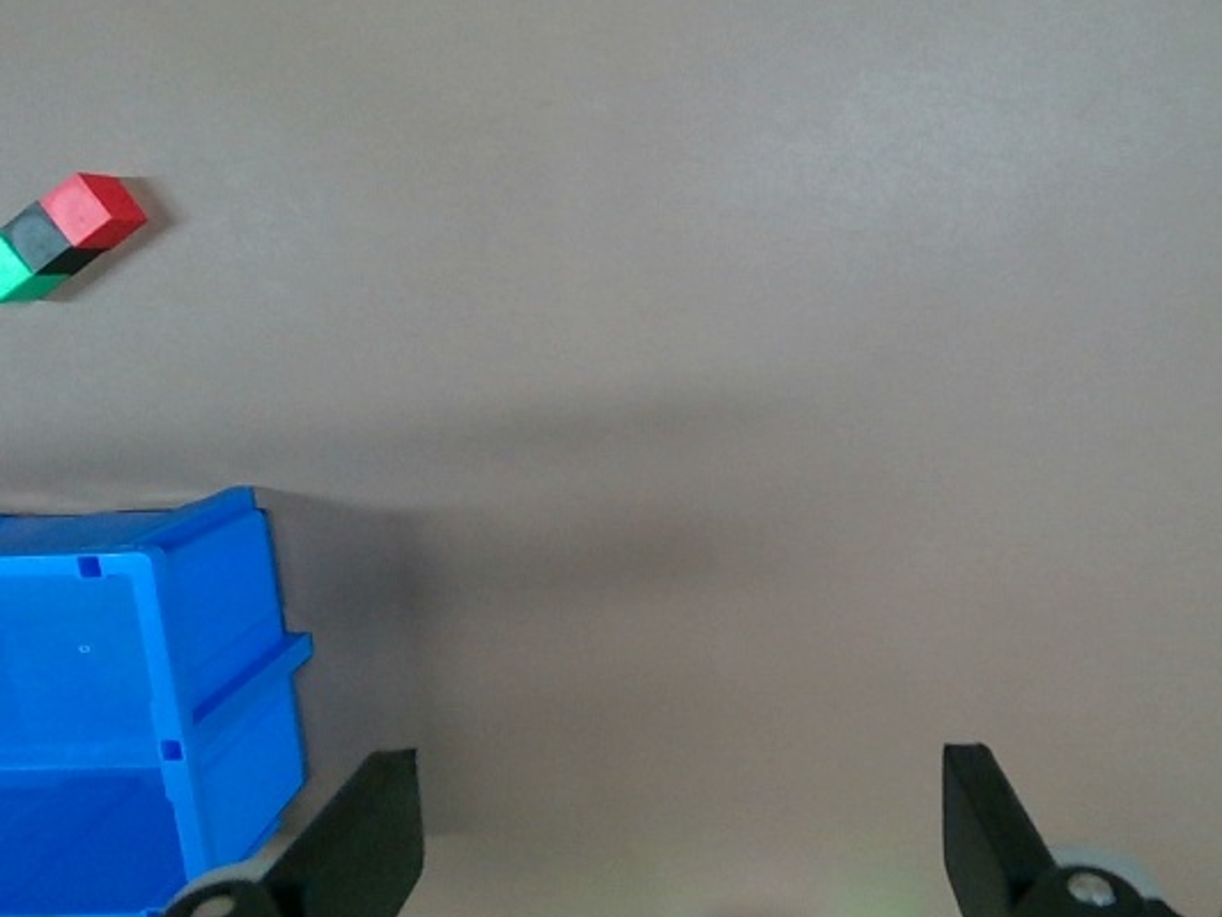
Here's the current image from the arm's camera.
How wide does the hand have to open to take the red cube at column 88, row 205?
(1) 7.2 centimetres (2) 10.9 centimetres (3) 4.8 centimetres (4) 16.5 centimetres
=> 3
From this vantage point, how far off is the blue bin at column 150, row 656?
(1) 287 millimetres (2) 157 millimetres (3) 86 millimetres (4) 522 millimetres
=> 4
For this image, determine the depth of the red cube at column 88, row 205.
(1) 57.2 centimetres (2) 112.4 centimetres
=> 1
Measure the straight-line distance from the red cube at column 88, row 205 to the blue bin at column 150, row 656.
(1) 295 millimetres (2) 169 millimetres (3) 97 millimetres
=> 1
